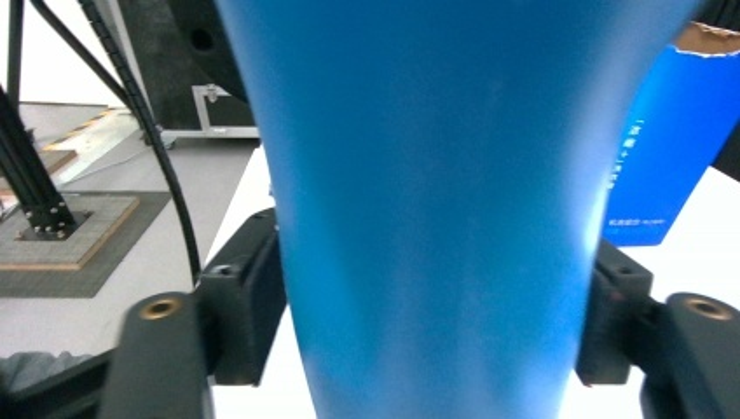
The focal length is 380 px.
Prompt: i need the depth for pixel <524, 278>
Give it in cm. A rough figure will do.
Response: About 6 cm.

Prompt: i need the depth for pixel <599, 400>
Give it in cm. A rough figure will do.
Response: About 21 cm.

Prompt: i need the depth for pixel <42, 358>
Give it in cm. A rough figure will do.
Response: About 36 cm.

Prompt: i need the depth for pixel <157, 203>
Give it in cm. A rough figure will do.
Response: About 157 cm.

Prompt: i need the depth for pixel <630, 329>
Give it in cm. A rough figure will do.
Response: About 7 cm.

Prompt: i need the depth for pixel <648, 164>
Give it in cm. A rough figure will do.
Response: About 28 cm.

